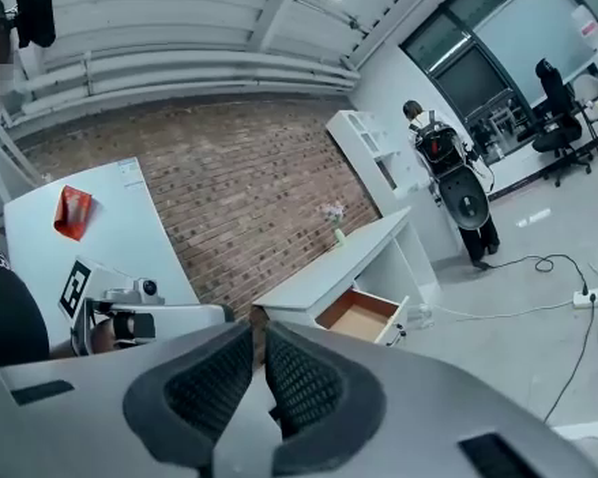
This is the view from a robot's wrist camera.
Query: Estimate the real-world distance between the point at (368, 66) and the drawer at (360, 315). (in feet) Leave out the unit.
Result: 12
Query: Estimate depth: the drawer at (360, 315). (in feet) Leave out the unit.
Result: 4
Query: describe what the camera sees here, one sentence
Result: A tilted wide-angle view past a dark-padded gripper shows a room with a brick wall, white furniture and a person standing with their back to the camera wearing a bulky pack.
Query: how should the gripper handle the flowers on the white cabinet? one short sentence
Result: Hold them gently low down so the petals don't get crushed.
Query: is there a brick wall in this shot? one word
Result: Yes
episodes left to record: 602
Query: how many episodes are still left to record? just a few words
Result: 602 episodes
